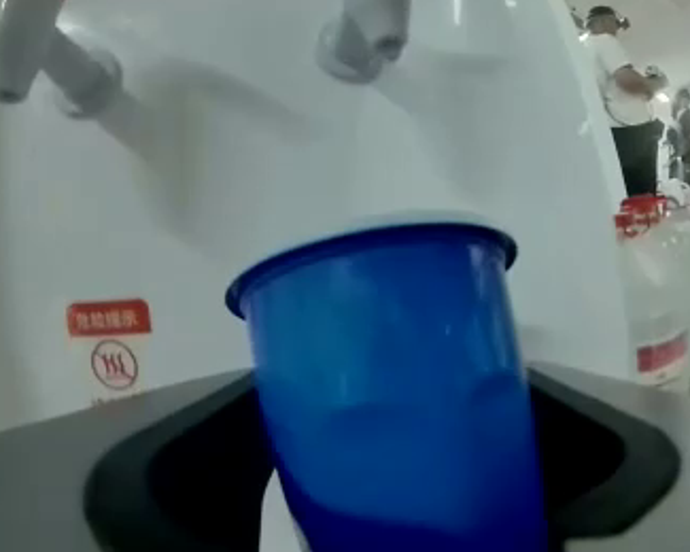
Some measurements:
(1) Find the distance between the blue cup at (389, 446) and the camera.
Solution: 0.065 meters.
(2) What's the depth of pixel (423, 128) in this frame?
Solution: 0.122 meters.
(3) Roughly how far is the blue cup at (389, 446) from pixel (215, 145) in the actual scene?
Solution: 0.110 meters.
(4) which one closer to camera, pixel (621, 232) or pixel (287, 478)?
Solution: Pixel (287, 478).
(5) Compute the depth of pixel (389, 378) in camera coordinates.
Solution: 0.066 meters.
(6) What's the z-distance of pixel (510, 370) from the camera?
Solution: 0.074 meters.
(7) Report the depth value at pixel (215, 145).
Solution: 0.109 meters.
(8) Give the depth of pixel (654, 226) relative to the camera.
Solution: 0.557 meters.
